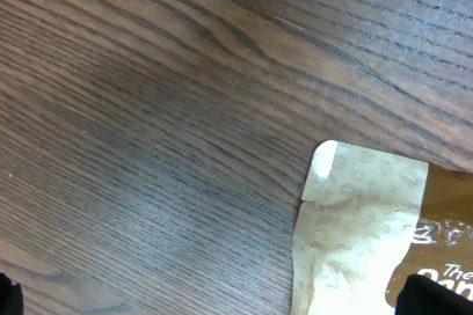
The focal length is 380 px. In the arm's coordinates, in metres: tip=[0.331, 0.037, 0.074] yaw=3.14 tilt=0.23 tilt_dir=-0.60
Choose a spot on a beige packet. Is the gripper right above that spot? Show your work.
Beige packet: at (401, 218)
Spot straight below the gripper: (229, 182)
Error right in the picture ≈ 0.069 m
Error up in the picture ≈ -0.004 m
Picture right, in the arm's axes = (cos(yaw), sin(yaw)) = (cos(3.14), sin(3.14)) = (-1.000, 0.002)
Picture up, in the arm's axes = (-sin(yaw), cos(yaw)) = (-0.002, -1.000)
Move = error right × picture right + error up × picture up = 0.069 × (-1.000, 0.002) + (-0.004) × (-0.002, -1.000) = (-0.069, 0.004) m
Goal = tip + move = (0.331, 0.037) + (-0.069, 0.004) = (0.262, 0.041) m
Distance to move = √((-0.069)² + 0.004²) = 0.069 m
Lined up (within 0.02 m)? 0.069 ≥ 0.02, so no
